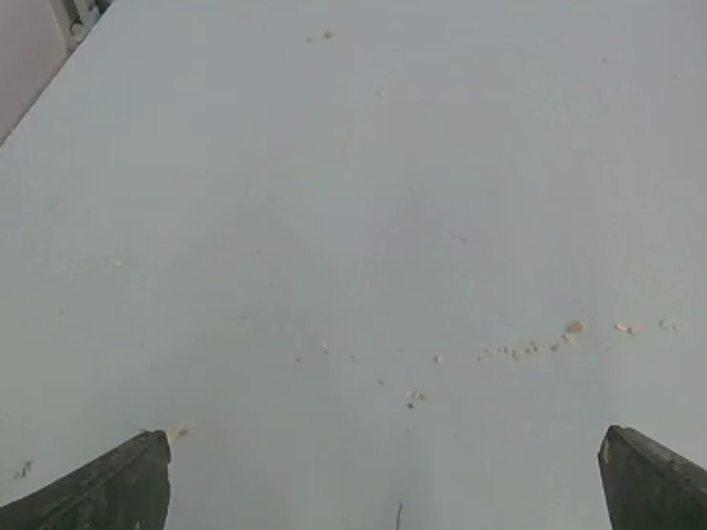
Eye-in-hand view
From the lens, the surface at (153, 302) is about 319 mm away.
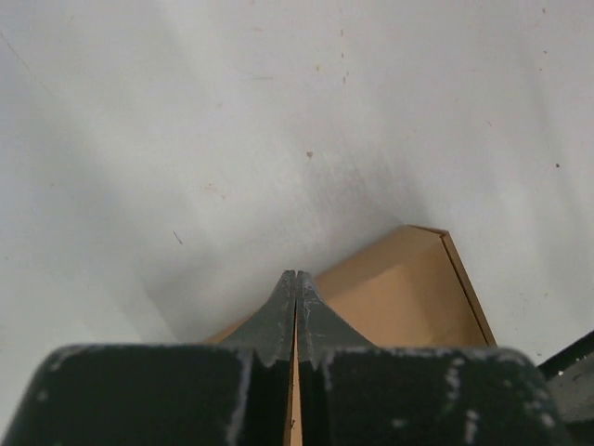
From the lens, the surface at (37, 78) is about 214 mm away.
